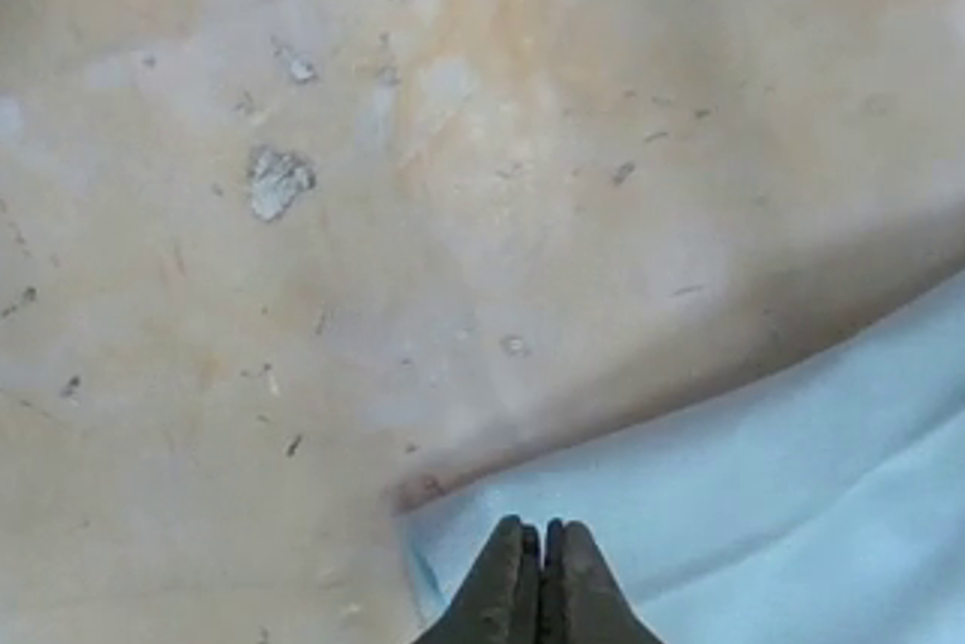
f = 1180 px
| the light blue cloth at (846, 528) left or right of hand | Right |
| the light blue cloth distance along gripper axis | 23 mm |
